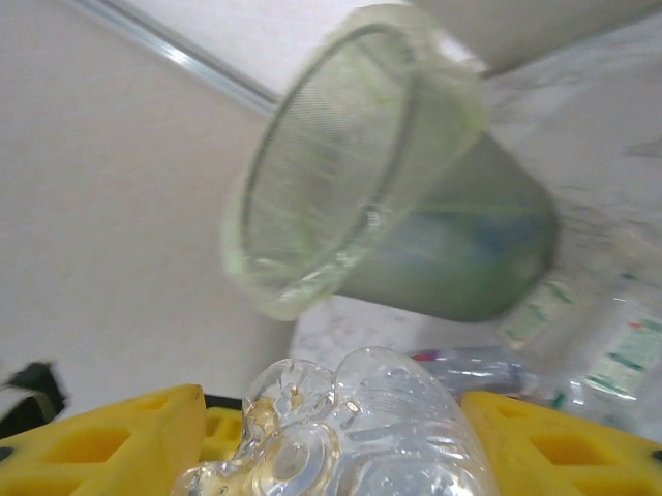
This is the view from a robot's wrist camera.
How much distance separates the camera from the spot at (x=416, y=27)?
Approx. 12.4in
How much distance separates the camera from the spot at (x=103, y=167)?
Approx. 27.1in
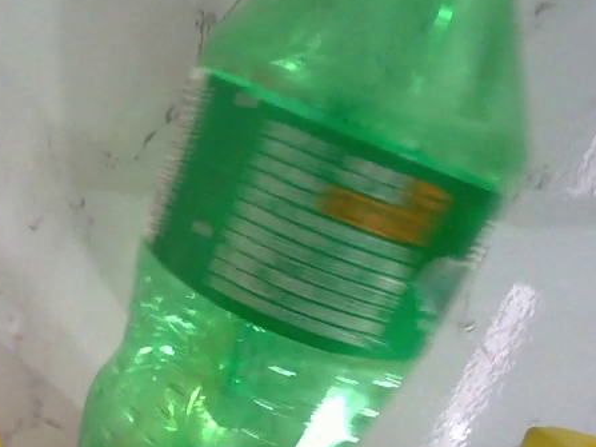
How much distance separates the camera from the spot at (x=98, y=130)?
Approx. 5.2in
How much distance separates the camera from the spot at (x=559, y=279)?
Approx. 5.5in
